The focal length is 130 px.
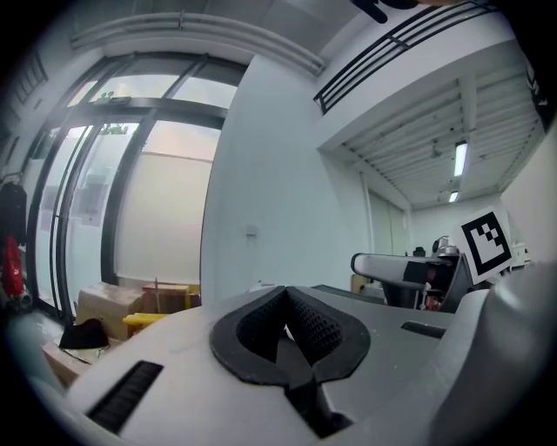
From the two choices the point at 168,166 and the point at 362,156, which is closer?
the point at 168,166

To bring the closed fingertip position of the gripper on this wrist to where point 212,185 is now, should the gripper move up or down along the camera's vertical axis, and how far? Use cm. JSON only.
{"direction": "up", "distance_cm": 33.6}

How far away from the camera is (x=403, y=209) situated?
3992 mm

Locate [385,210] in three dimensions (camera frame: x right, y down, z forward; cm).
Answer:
(275.5, -30.4, 302.0)

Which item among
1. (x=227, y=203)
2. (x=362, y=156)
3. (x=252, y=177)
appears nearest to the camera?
(x=227, y=203)

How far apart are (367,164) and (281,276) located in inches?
101.48

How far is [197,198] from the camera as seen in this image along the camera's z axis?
1.185 meters

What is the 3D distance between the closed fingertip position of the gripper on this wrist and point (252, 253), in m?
0.987

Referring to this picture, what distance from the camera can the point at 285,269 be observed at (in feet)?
3.804

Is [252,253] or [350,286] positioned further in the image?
[350,286]

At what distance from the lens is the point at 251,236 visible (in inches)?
41.72

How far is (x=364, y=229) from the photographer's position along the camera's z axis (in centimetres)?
194.8

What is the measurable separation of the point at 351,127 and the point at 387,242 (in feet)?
9.813

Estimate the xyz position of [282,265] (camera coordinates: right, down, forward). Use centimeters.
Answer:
(0.0, 39.3, 115.5)

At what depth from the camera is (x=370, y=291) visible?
152.2cm

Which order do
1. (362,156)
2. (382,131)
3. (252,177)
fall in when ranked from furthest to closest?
1. (362,156)
2. (382,131)
3. (252,177)

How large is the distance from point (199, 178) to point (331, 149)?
5.546 ft

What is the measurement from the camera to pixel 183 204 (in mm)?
1112

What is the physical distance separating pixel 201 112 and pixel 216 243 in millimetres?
1563

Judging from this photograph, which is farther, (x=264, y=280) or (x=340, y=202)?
(x=340, y=202)

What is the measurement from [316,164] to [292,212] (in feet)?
2.539

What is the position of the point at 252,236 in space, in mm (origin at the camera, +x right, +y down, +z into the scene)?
(-243, 122, 1064)

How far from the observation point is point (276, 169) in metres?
1.266

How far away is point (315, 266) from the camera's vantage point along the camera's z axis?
1.337 m

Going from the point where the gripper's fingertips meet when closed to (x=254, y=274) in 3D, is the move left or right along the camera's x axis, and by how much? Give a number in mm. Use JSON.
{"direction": "left", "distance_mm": 235}

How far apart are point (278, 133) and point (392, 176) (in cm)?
293.7

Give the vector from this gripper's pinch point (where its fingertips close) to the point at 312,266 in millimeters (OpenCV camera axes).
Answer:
(310, 420, 1208)
